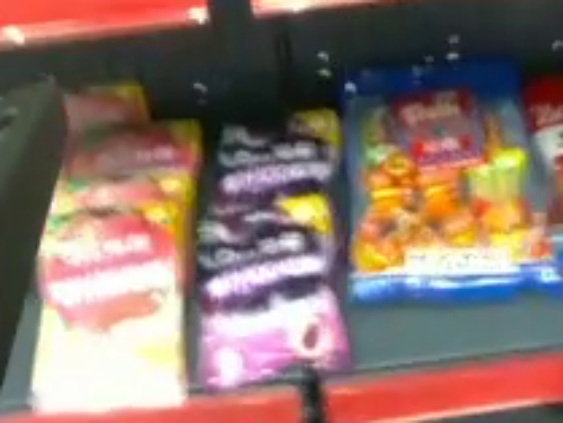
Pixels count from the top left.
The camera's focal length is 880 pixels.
What is the distance between the camera and the spot at (47, 370)? Use a full sentence.
The camera is separated from the spot at (47, 370) by 67.6 cm.
Find any snack packets and give the pixel.
(426, 179)
depth of the spot at (558, 20)
Use a full sentence.
The camera depth at the spot at (558, 20) is 76.1 cm.
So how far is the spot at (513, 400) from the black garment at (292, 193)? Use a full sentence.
I can't find the black garment in this picture.
